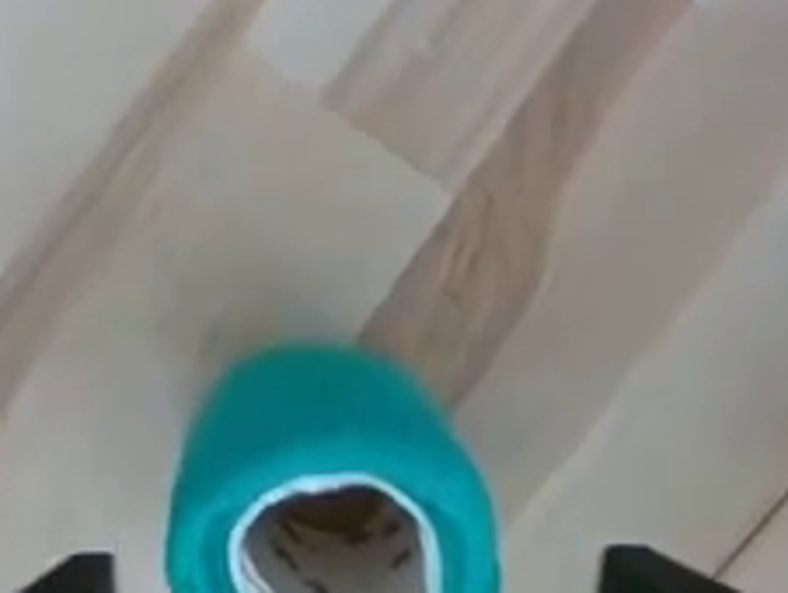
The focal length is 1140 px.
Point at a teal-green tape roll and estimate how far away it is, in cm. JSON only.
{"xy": [332, 531], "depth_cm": 19.9}
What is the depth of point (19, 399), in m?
0.200
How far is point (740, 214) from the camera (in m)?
0.193
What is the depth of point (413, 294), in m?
0.196
